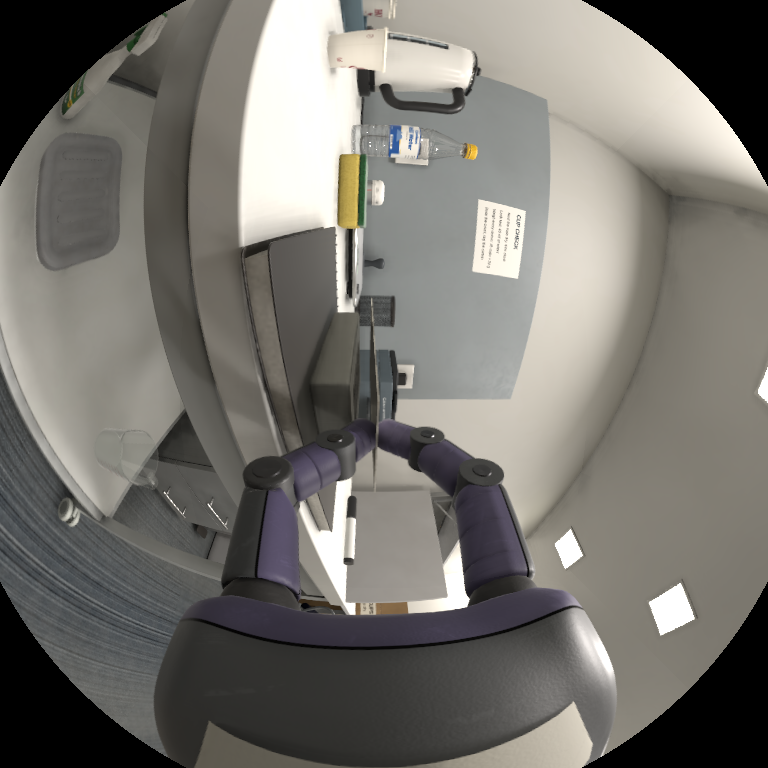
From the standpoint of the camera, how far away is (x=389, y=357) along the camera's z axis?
23.34 inches

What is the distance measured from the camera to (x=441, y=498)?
1493mm

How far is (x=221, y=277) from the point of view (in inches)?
2.96

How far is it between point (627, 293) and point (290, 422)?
5.383ft

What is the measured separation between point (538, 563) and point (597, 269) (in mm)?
2681

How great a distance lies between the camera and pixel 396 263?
635 mm

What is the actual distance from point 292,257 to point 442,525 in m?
1.992

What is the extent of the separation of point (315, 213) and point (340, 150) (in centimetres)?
16.2

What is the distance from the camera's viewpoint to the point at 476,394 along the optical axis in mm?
857

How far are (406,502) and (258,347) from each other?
1.507m

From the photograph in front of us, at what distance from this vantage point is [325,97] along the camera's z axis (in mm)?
114

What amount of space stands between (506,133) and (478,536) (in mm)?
878

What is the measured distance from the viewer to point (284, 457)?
93mm

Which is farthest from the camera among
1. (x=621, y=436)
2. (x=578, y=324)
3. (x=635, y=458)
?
(x=621, y=436)

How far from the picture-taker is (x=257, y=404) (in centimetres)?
10.4

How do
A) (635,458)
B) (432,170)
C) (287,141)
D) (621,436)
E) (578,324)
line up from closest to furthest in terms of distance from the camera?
1. (287,141)
2. (432,170)
3. (578,324)
4. (635,458)
5. (621,436)

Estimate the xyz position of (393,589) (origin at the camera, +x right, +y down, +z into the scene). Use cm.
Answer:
(4.4, 96.1, 95.2)

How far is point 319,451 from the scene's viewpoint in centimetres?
9.9

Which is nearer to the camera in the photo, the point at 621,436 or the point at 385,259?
the point at 385,259

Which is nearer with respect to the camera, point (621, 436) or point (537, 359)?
point (537, 359)

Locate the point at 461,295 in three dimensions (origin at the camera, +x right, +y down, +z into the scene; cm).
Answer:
(21.8, -24.9, 68.3)

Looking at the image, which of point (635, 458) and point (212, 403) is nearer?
point (212, 403)

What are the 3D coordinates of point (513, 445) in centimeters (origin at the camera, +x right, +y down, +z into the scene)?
(76.9, 36.5, 138.6)
